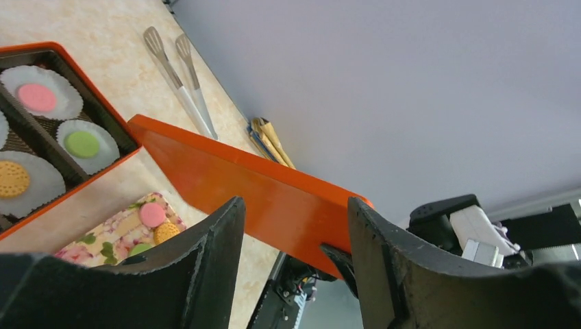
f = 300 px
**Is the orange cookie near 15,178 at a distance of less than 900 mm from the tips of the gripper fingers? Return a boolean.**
true

